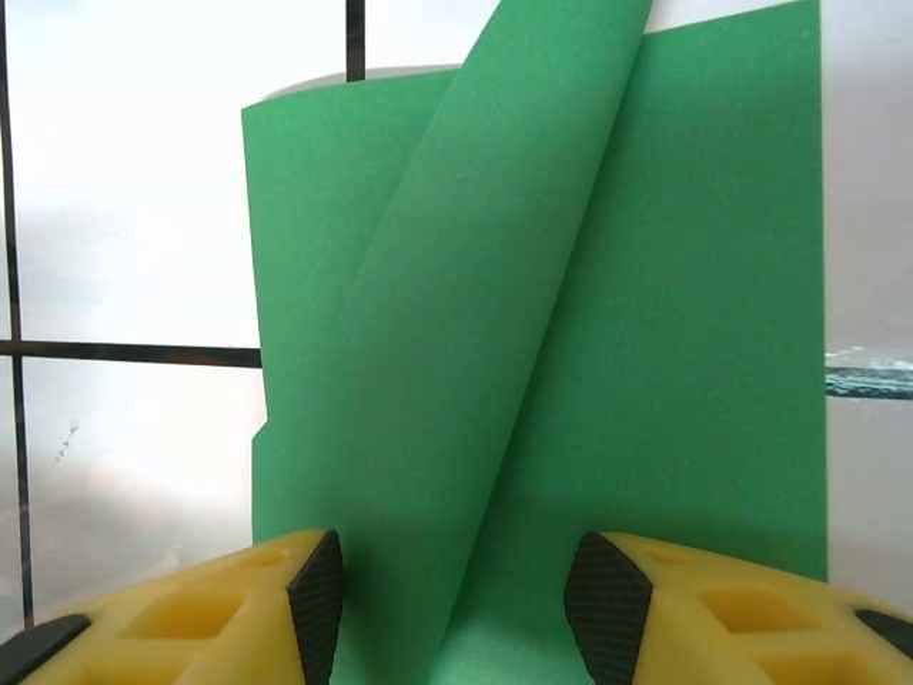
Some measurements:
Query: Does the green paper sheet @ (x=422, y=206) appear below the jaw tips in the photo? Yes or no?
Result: No.
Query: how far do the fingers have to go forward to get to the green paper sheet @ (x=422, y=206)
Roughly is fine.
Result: 2 centimeters or so.
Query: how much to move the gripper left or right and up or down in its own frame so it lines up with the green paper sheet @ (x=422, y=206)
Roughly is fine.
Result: Shift 1 centimeter left and 5 centimeters up.
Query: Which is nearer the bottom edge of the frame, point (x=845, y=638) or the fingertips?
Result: Point (x=845, y=638) is closer to the bottom edge than the fingertips.
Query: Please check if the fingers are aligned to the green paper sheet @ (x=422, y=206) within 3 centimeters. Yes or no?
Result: no
